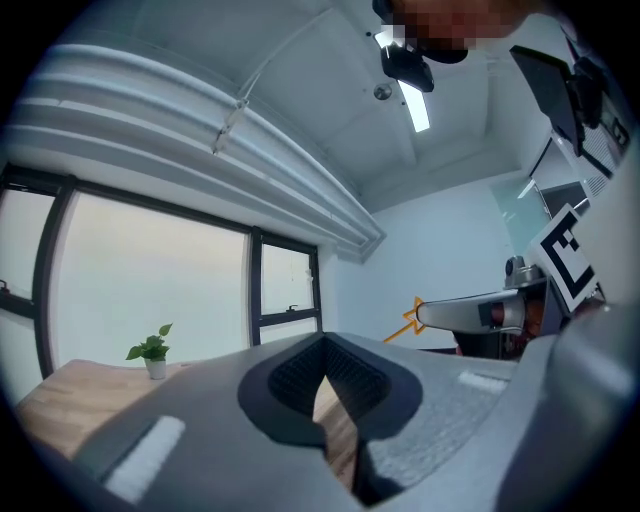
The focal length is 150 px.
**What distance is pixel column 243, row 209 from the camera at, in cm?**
108.1 cm

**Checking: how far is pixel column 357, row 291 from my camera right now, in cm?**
217.8 cm

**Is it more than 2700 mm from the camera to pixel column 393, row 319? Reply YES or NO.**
NO

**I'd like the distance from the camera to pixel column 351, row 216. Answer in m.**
1.766 m

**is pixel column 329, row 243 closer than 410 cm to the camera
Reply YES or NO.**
YES

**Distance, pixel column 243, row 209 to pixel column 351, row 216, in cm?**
119.7 cm

